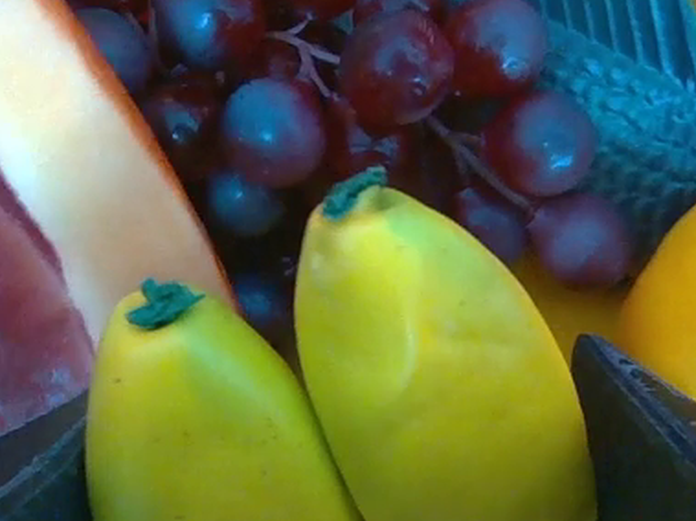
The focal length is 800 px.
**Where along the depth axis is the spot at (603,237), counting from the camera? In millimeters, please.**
144 mm

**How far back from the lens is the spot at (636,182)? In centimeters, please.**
14.7 cm

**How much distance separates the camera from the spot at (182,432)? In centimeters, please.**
8.9 cm

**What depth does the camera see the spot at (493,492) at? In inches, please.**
3.7 in

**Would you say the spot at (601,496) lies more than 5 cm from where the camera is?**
yes

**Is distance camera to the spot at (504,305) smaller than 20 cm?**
yes

